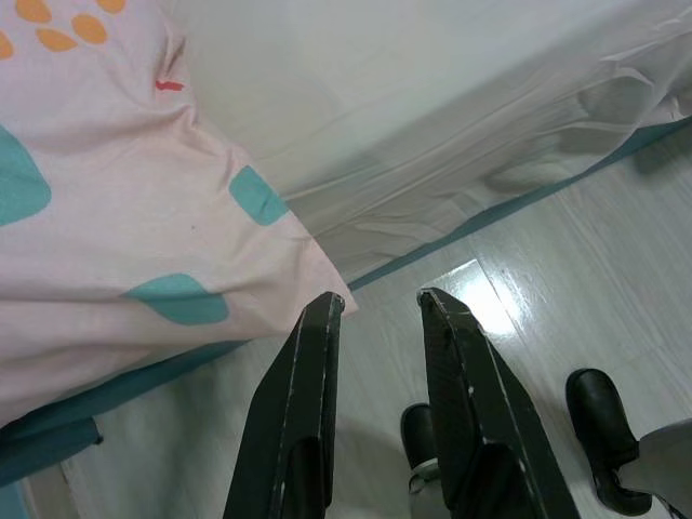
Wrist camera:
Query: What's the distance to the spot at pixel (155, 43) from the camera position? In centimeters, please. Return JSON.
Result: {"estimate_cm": 20.8}
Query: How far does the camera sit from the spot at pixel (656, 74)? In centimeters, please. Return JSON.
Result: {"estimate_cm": 32.0}
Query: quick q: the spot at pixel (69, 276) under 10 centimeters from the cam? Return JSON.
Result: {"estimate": false}
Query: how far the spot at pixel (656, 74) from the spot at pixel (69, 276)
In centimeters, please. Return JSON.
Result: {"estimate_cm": 39.6}
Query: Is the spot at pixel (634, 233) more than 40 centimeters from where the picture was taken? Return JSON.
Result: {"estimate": true}
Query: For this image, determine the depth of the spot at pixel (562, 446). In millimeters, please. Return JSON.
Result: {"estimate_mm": 619}
